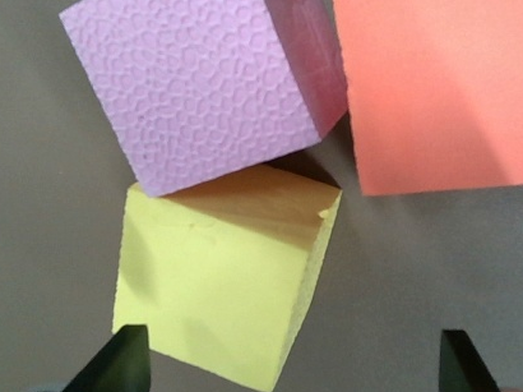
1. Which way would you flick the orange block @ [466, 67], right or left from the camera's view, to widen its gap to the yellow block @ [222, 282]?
right
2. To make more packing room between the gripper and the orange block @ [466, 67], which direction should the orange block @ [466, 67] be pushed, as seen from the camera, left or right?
right
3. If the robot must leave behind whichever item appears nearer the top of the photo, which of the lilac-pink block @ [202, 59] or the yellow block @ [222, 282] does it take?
the yellow block
